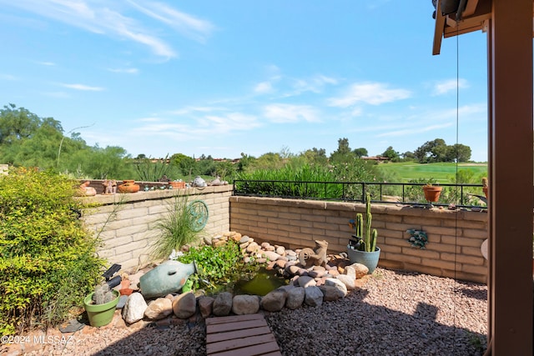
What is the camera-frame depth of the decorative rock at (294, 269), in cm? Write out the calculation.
Opposite edges: (285, 269), (301, 269)
True size parallel to the image plane ≈ 27.4 cm
Apparent size = 301 − 285 = 16 px
Focal length ≈ 240 px
Depth = focal length × true size ÷ apparent size = 240 × 27.4 ÷ 16 = 411.0 cm
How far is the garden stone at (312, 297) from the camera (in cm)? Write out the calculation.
Opposite edges: (313, 285), (313, 306)
True size parallel to the image plane ≈ 25.6 cm
Apparent size = 306 − 285 = 21 px
Depth = focal length × true size ÷ apparent size = 240 × 25.6 ÷ 21 = 292.6 cm
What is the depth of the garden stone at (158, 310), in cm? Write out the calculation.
Opposite edges: (144, 312), (172, 312)
True size parallel to the image plane ≈ 29.9 cm
Apparent size = 172 − 144 = 28 px
Depth = focal length × true size ÷ apparent size = 240 × 29.9 ÷ 28 = 256.3 cm
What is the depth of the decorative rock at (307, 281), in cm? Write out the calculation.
Opposite edges: (297, 282), (316, 282)
True size parallel to the image plane ≈ 25.7 cm
Apparent size = 316 − 297 = 19 px
Depth = focal length × true size ÷ apparent size = 240 × 25.7 ÷ 19 = 324.6 cm
